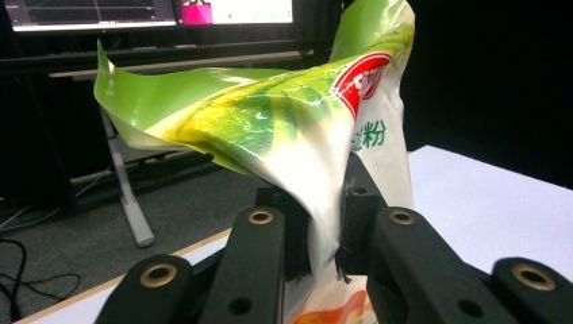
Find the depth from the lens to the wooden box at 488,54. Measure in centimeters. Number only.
Not in frame.
